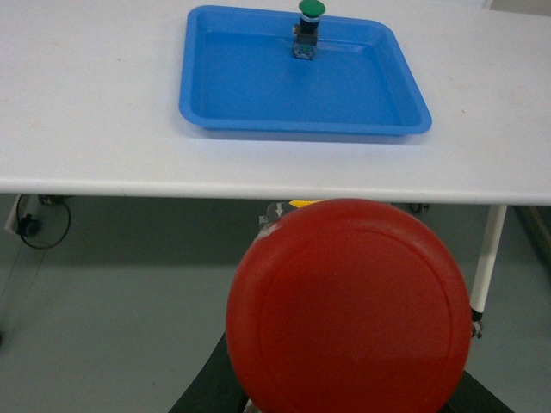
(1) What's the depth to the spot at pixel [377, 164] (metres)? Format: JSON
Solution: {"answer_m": 0.444}
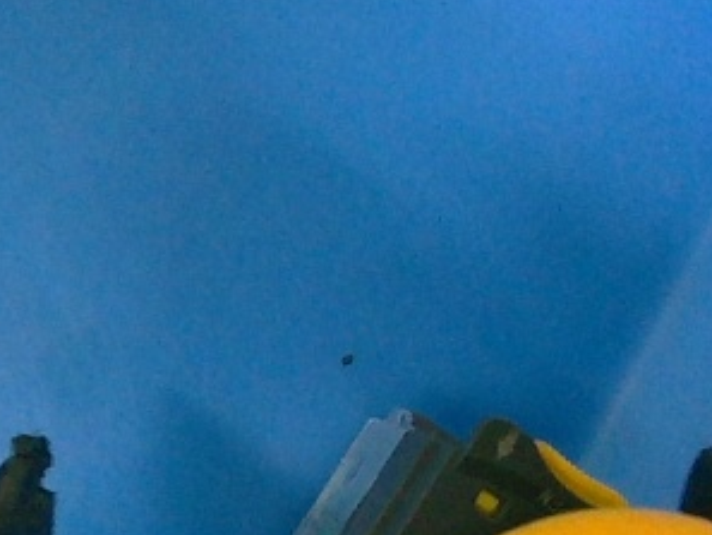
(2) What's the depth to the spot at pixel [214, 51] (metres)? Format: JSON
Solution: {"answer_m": 0.138}
